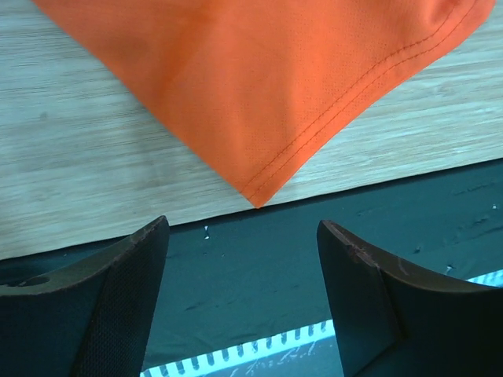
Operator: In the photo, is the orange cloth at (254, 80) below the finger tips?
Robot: No.
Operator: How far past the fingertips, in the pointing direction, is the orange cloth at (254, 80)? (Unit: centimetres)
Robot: 5.2 centimetres forward.
